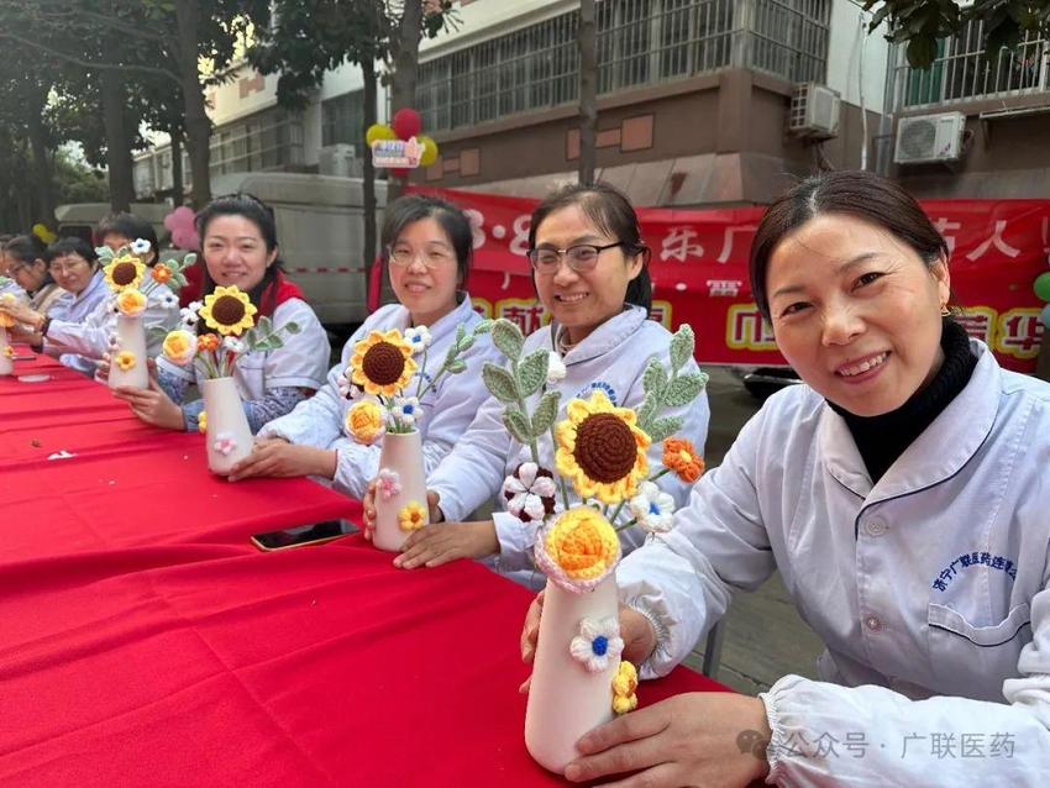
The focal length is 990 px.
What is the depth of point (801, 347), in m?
1.021
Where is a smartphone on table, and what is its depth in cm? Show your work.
Position in the image: (303, 535)
Edge pixels: (253, 544), (355, 528)
Size in the image = sqrt((355 - 253)^2 + (544 - 528)^2) = 103 px
Physical size ≈ 14.4 cm
Distance = focal length * physical size / size in the image = 990 * 14.4 / 103 = 138.4 cm
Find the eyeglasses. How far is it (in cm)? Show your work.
Position in the image: (571, 257)
Edge pixels: (530, 262), (623, 245)
Size in the image = sqrt((623 - 530)^2 + (262 - 245)^2) = 95 px
Physical size ≈ 14.1 cm
Distance = focal length * physical size / size in the image = 990 * 14.1 / 95 = 146.9 cm
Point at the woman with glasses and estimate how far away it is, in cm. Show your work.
Position in the image: (591, 362)
Edge pixels: (472, 555), (635, 214)
Size in the image = sqrt((635 - 472)^2 + (555 - 214)^2) = 378 px
Physical size ≈ 57.5 cm
Distance = focal length * physical size / size in the image = 990 * 57.5 / 378 = 150.6 cm
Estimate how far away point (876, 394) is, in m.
1.019
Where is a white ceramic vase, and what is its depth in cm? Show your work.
Position in the image: (567, 676)
Edge pixels: (552, 770), (584, 592)
Size in the image = sqrt((584 - 552)^2 + (770 - 592)^2) = 181 px
Physical size ≈ 16.9 cm
Distance = focal length * physical size / size in the image = 990 * 16.9 / 181 = 92.4 cm
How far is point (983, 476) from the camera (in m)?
1.028
